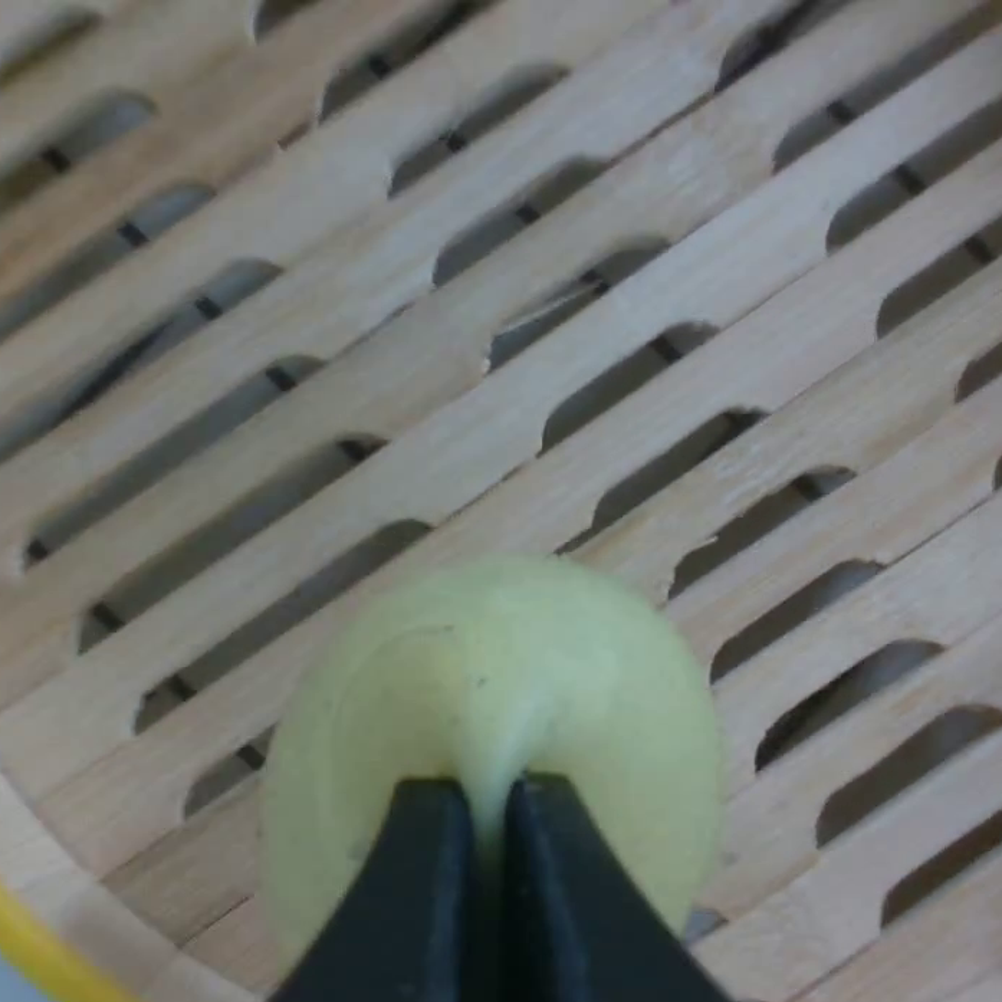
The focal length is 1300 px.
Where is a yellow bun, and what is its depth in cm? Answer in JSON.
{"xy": [508, 670], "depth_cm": 11.9}
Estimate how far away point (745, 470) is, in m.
0.192
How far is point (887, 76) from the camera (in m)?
0.196
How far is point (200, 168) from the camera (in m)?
0.191
